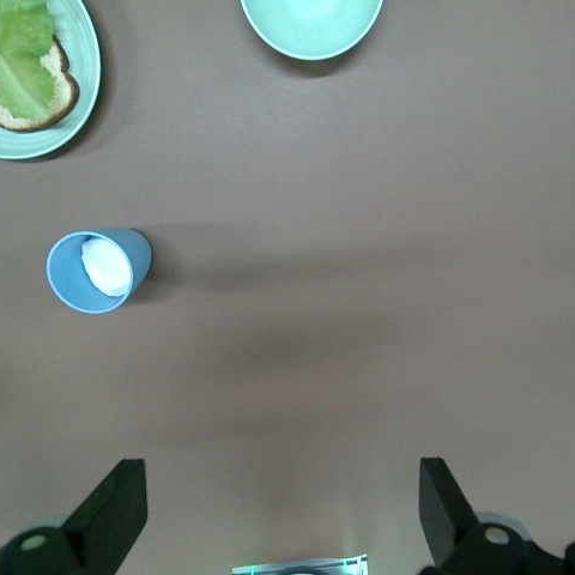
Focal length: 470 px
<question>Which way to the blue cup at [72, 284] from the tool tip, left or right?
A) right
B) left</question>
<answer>B)</answer>
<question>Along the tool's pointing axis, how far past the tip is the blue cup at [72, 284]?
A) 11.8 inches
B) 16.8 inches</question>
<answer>A)</answer>
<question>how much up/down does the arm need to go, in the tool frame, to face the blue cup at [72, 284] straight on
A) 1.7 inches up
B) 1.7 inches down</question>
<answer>A)</answer>
